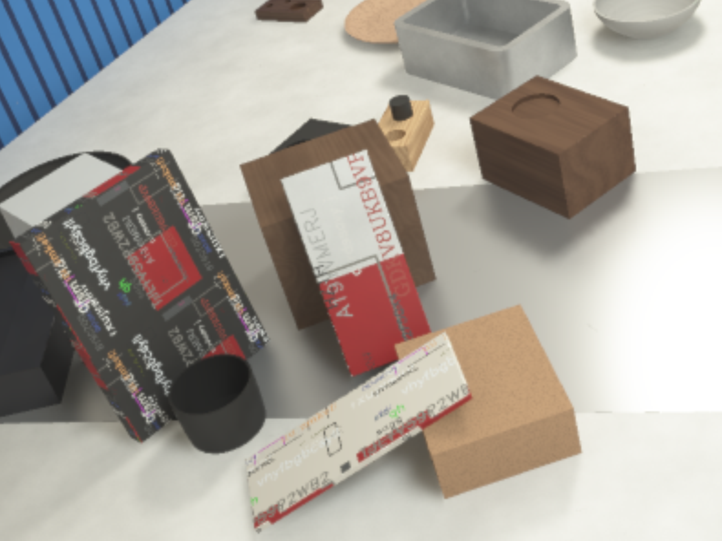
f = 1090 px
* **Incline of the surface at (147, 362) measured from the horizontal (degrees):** 77
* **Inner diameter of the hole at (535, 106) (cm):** 3.7
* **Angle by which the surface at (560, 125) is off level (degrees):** 1
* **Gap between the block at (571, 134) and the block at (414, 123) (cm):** 6.3
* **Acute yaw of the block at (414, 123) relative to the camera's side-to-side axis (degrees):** 72
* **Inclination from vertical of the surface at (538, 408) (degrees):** 89
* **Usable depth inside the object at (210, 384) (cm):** 3.3
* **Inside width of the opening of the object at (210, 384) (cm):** 5.1
